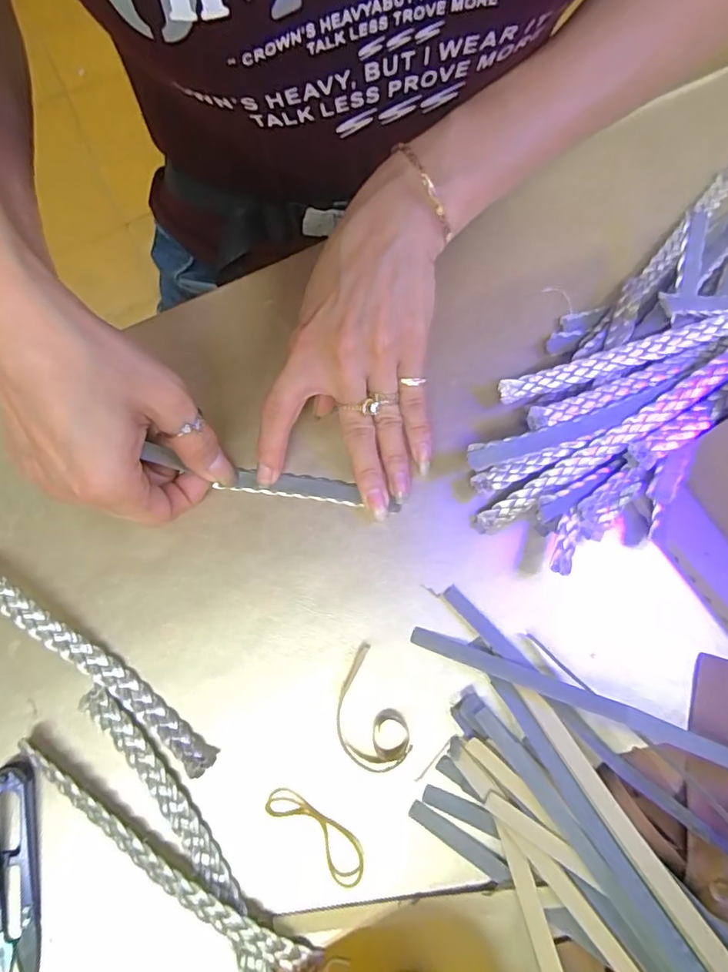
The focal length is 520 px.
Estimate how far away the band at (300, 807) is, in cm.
24.7
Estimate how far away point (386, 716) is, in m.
0.258
